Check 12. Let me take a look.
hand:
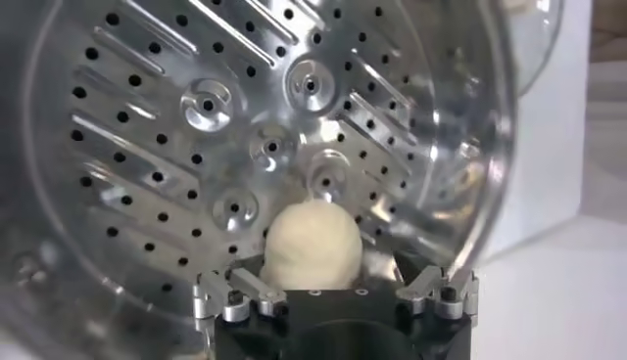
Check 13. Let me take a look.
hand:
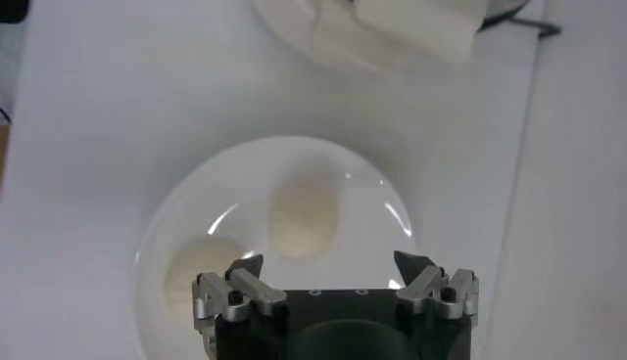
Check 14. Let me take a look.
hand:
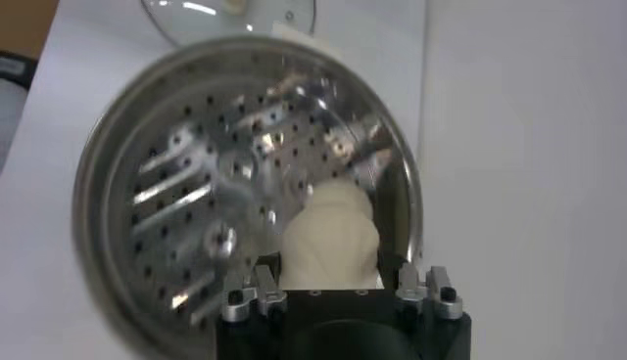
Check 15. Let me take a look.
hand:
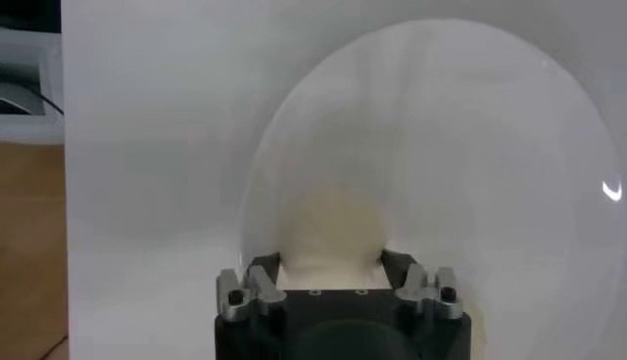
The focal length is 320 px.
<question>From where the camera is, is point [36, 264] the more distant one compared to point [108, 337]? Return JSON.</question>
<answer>{"result": true}</answer>
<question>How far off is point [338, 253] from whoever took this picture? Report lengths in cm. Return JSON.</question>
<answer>{"result_cm": 25.9}</answer>
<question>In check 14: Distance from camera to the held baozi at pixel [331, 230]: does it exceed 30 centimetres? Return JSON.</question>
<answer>{"result": false}</answer>
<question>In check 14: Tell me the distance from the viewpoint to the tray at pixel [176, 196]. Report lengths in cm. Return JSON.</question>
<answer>{"result_cm": 30.6}</answer>
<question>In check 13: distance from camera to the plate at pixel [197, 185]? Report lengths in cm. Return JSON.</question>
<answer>{"result_cm": 31.9}</answer>
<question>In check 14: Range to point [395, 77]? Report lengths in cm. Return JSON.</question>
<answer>{"result_cm": 61.6}</answer>
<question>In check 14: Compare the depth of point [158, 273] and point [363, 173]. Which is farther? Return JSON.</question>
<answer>{"result": "point [363, 173]"}</answer>
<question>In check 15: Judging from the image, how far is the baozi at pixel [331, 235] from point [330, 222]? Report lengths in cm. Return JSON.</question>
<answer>{"result_cm": 1.3}</answer>
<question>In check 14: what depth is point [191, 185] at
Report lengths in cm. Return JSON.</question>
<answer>{"result_cm": 31.3}</answer>
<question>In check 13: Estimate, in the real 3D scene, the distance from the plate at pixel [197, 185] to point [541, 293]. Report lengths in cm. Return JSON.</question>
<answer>{"result_cm": 44.1}</answer>
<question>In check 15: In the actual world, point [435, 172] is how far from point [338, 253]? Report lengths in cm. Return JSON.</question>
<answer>{"result_cm": 10.0}</answer>
